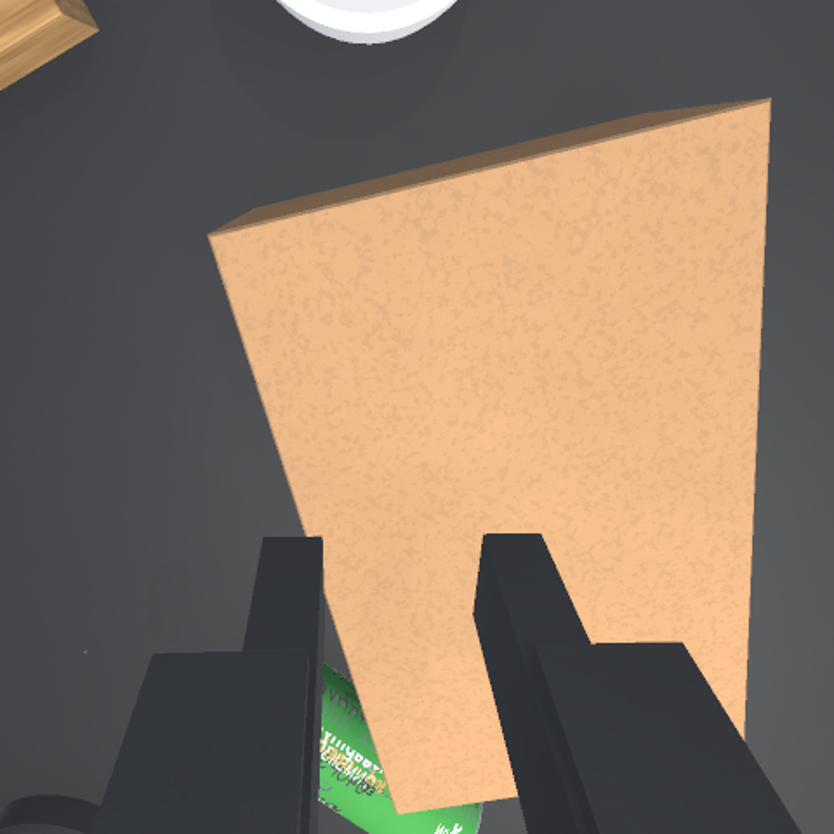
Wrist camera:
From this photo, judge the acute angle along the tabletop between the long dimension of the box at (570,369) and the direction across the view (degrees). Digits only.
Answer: 79
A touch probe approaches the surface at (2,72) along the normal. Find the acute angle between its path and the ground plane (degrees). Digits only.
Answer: 0
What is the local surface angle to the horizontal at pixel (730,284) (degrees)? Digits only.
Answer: 0
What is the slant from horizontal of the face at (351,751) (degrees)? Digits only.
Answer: 43
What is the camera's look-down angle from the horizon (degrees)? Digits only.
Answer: 65
